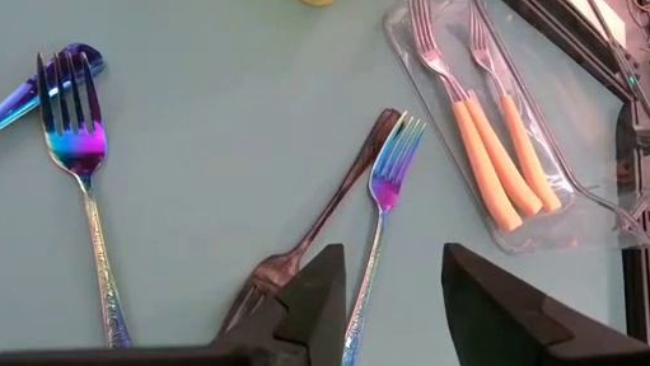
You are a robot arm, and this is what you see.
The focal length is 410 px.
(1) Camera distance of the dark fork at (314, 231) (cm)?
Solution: 24.4 centimeters.
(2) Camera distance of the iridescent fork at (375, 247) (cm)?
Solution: 26.0 centimeters.
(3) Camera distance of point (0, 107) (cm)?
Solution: 19.0 centimeters.
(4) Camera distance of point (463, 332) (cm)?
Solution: 8.7 centimeters.
